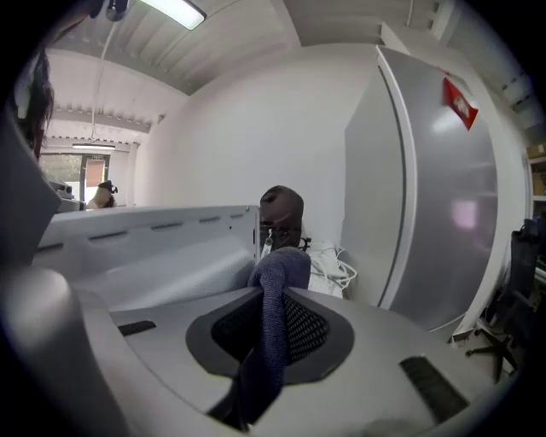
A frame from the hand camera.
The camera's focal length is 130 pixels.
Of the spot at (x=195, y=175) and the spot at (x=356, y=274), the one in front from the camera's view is the spot at (x=356, y=274).
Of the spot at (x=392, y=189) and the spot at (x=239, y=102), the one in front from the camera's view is the spot at (x=392, y=189).
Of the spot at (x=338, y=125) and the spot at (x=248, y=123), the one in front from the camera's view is the spot at (x=338, y=125).
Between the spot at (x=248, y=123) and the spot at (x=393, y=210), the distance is 120 centimetres.
